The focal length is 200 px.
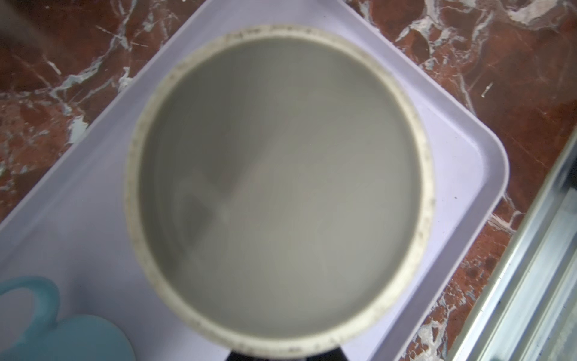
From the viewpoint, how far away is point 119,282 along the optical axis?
149mm

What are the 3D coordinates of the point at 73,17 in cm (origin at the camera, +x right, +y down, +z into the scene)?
(-17.5, -12.4, 16.5)

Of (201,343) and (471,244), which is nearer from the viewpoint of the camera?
(201,343)

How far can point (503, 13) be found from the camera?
18.9 cm

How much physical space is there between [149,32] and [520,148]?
0.335 m

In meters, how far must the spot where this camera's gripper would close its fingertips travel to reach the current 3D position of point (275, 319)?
0.044

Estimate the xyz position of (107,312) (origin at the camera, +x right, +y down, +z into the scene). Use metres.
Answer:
(-0.131, 0.091, 0.147)

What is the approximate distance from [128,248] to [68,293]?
0.049 m

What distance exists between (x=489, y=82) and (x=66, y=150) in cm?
36.1

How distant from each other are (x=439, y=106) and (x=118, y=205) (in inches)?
10.56

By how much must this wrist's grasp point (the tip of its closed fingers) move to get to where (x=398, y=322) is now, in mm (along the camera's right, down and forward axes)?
(87, 53, 64)

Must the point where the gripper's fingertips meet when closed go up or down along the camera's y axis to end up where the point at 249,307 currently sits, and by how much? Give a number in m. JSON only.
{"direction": "up", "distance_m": 0.018}

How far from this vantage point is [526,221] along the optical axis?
174 millimetres

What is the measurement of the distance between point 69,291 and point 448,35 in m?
0.366

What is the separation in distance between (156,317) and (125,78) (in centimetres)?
17.6

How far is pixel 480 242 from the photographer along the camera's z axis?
171mm

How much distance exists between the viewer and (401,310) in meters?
0.160

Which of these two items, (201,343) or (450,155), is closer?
(201,343)

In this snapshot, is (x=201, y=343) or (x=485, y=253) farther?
(x=485, y=253)

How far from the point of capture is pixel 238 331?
0.145 ft

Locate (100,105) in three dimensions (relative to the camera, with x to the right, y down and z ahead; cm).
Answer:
(-14.9, -5.6, 16.1)

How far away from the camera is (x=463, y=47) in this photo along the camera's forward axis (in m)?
0.183

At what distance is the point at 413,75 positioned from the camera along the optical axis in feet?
0.551

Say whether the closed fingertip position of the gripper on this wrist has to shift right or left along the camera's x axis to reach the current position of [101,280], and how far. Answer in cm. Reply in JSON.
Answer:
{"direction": "left", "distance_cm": 13.6}

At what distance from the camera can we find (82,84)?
162 millimetres
